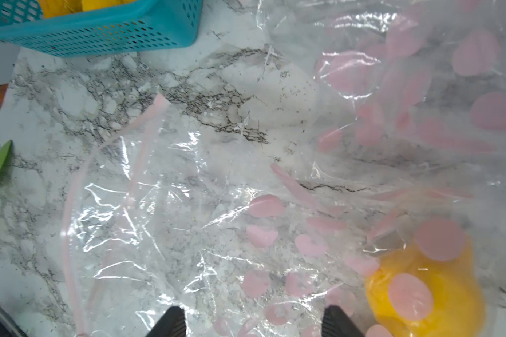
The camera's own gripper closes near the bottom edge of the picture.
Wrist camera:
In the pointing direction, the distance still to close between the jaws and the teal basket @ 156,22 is 23.6 cm.
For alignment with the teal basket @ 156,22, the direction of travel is left.
